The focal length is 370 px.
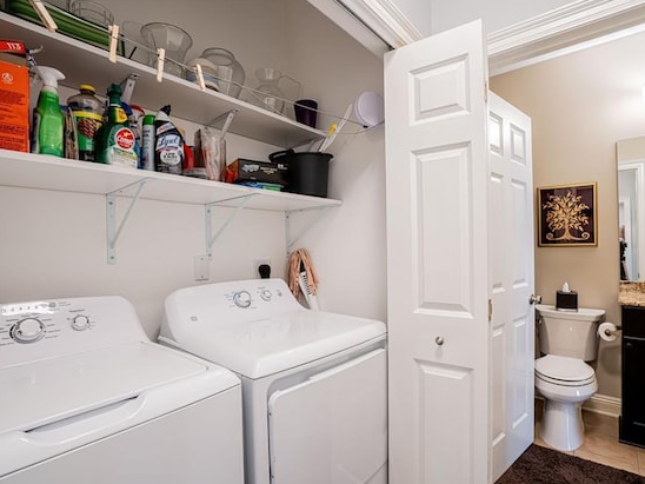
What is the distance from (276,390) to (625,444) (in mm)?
2412

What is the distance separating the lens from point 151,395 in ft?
2.97

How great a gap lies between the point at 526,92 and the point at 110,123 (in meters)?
3.01

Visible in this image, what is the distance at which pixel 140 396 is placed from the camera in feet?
2.94

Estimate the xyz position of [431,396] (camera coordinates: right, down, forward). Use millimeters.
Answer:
(435, 613, 1460)

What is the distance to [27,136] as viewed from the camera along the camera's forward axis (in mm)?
1033

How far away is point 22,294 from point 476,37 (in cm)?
182

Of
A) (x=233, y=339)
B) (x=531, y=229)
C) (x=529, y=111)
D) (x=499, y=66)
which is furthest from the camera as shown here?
(x=529, y=111)

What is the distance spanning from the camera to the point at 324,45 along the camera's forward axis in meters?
2.06

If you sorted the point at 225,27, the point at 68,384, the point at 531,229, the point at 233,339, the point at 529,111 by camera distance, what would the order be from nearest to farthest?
the point at 68,384 < the point at 233,339 < the point at 225,27 < the point at 531,229 < the point at 529,111

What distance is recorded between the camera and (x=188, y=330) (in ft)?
4.68

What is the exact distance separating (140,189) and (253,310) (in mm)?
685

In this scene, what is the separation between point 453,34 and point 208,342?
1418mm

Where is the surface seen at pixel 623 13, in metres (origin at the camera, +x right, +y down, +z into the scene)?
(1.02, -0.78, 1.23)

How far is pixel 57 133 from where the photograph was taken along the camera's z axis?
3.59 ft

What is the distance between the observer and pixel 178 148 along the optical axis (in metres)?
1.37

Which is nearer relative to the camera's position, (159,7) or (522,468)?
(159,7)

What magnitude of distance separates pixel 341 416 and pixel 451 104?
47.9 inches

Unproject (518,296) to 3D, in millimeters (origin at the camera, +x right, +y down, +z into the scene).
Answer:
(1120, 309, 2077)

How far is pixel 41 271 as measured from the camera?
1.35 meters

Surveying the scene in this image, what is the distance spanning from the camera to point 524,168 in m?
2.24

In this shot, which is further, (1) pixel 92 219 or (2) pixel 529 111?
(2) pixel 529 111

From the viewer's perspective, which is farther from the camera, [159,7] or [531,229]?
[531,229]
